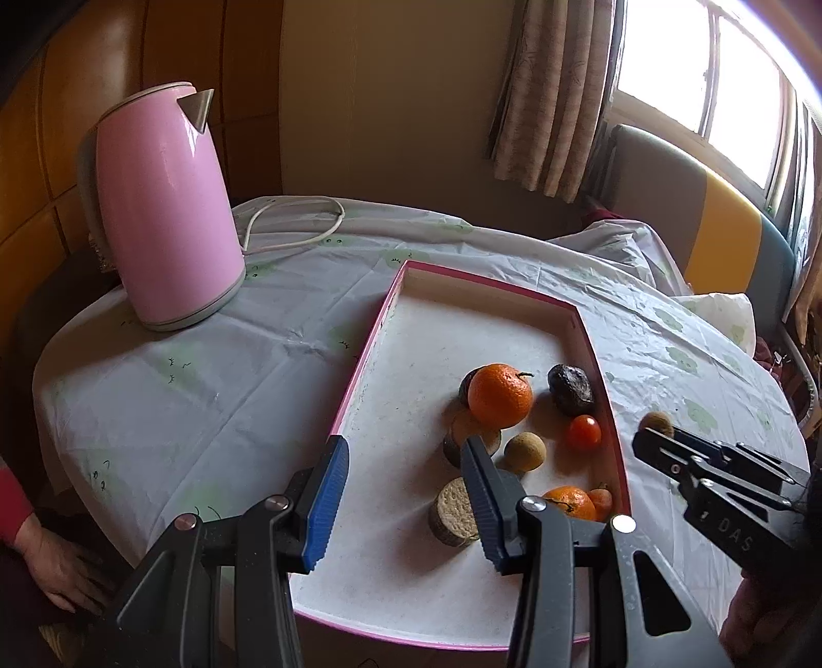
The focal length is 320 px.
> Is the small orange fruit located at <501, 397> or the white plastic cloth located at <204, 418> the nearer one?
Closer: the small orange fruit
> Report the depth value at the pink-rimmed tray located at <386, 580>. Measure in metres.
Maybe 0.136 m.
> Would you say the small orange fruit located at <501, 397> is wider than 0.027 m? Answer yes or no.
yes
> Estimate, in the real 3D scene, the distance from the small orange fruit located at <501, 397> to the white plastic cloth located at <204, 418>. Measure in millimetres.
approx 202 mm
